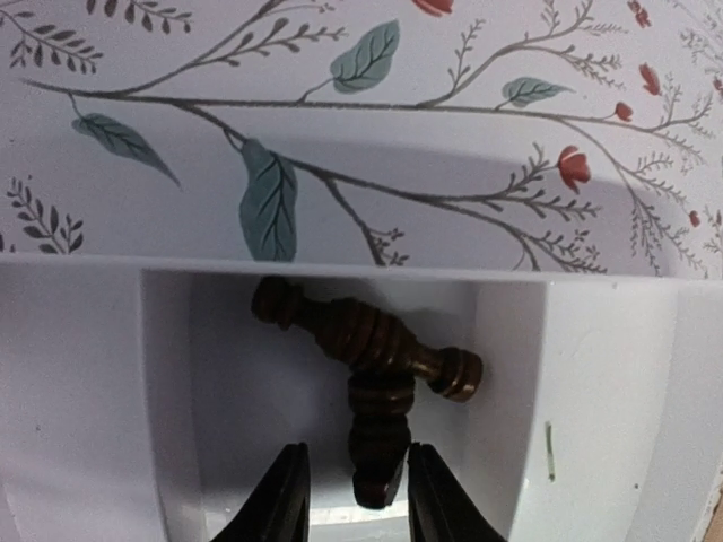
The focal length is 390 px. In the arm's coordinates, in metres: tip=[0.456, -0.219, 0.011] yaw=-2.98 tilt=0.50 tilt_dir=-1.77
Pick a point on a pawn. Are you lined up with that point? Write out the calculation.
Pawn: at (355, 333)
Where the gripper would land: (359, 460)
Gap right in the image ~ -0.002 m
Gap up in the image ~ 0.036 m
Image right, in the arm's axes = (cos(yaw), sin(yaw)) = (cos(-2.98), sin(-2.98)) = (-0.987, -0.161)
Image up, in the arm's axes = (-sin(yaw), cos(yaw)) = (0.161, -0.987)
Move = gap right * image right + gap up * image up = -0.002 * (-0.987, -0.161) + 0.036 * (0.161, -0.987) = (0.008, -0.035) m
Target = tip + move = (0.456, -0.219) + (0.008, -0.035) = (0.464, -0.254) m
Distance to move = sqrt(0.008**2 + (-0.035)**2) = 0.036 m
Lined up (within 0.02 m)? 0.036 >= 0.02, so no
